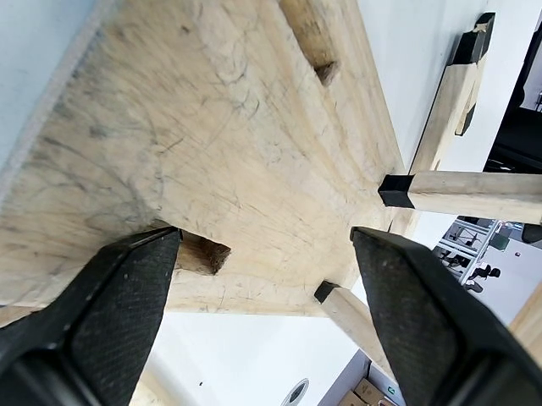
Out of the point at (472, 33) and the slotted wooden seat board near (212, 152), which one is the farther away? Tell me briefly.
The point at (472, 33) sits farther back.

What's the z-distance of the point at (259, 194) from the camera? Tell me briefly.
The point at (259, 194) sits about 11.0 centimeters away.

How far does the camera sit from the point at (385, 205)? Tell me briefly.
Its depth is about 25.0 centimeters.

What's the distance to the point at (423, 256) from the camera position? Tell me briefly.
6.6 centimeters from the camera.

